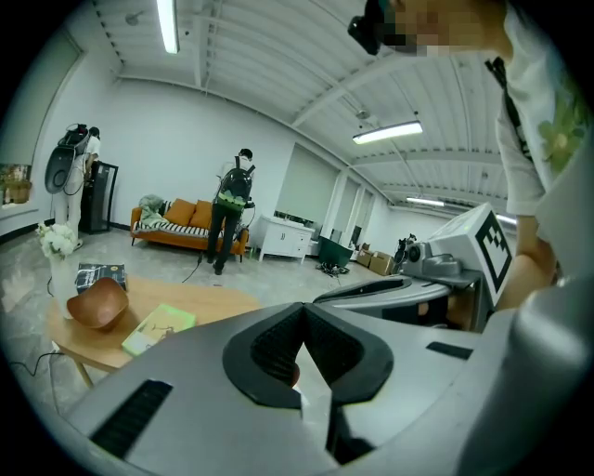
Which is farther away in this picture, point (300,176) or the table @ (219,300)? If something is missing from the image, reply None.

Point (300,176)

